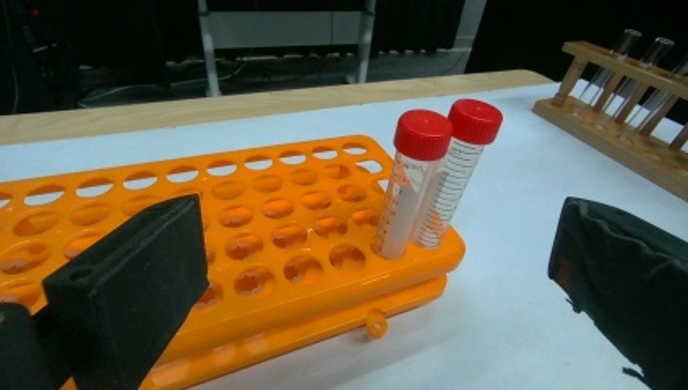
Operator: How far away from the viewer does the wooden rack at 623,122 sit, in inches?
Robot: Close to 16.1 in.
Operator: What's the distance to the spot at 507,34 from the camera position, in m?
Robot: About 1.274 m.
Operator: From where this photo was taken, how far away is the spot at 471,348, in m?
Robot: Roughly 0.194 m from the viewpoint.
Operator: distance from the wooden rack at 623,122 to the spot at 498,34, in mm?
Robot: My estimate is 1061 mm.
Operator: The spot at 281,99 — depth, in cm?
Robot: I'd estimate 44.2 cm.
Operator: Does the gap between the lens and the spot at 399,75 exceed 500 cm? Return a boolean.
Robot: False
